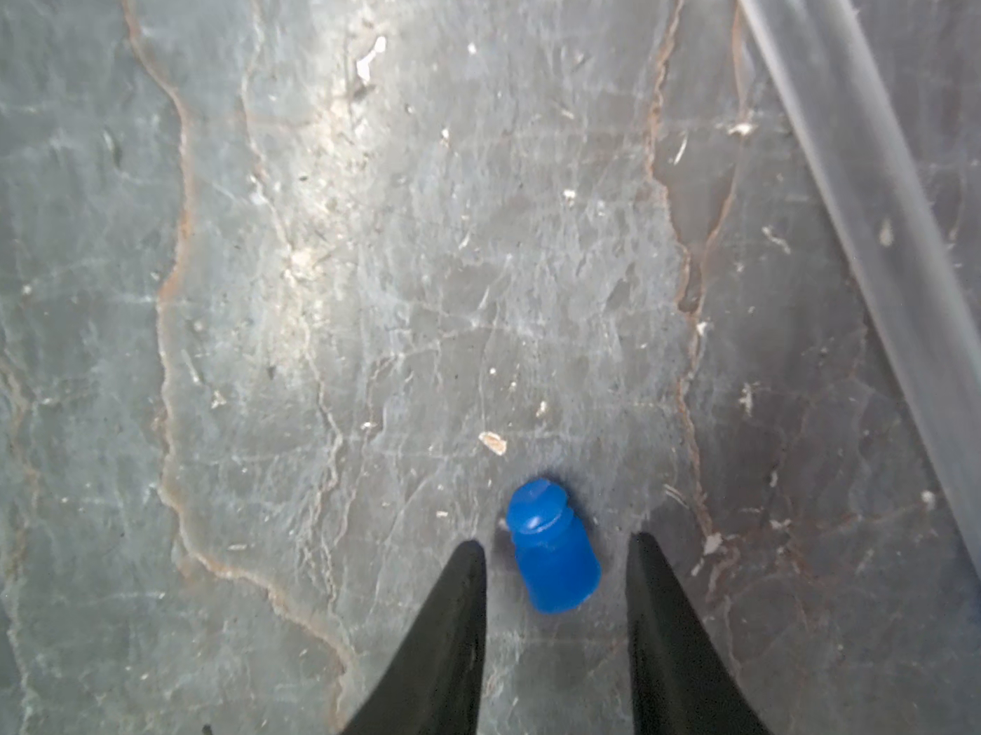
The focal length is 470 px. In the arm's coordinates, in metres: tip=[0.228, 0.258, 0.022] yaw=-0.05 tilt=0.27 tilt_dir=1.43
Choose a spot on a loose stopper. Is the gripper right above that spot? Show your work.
Loose stopper: at (555, 561)
Where the gripper would land: (551, 556)
Offset right in the image ≈ 0.001 m
Offset up in the image ≈ -0.001 m
Image right, in the arm's axes = (cos(yaw), sin(yaw)) = (cos(-0.05), sin(-0.05)) = (0.999, -0.050)
Image up, in the arm's axes = (-sin(yaw), cos(yaw)) = (0.050, 0.999)
Move = offset right × image right + offset up × image up = 0.001 × (0.999, -0.050) + (-0.001) × (0.050, 0.999) = (0.001, -0.001) m
Target = tip + move = (0.228, 0.258) + (0.001, -0.001) = (0.229, 0.257) m
Distance to move = √(0.001² + (-0.001)²) = 0.001 m
Lined up (within 0.02 m)? 0.001 < 0.02, so yes
